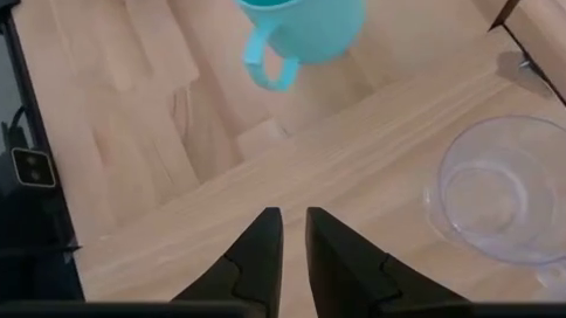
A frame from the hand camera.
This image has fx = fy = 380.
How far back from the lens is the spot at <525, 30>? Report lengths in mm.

326

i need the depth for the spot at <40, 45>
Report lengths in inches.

17.9

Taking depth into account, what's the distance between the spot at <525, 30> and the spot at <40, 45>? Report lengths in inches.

20.7

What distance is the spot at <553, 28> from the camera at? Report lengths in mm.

322

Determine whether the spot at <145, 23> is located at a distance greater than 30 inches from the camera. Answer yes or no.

no

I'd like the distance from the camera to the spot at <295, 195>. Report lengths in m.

0.304

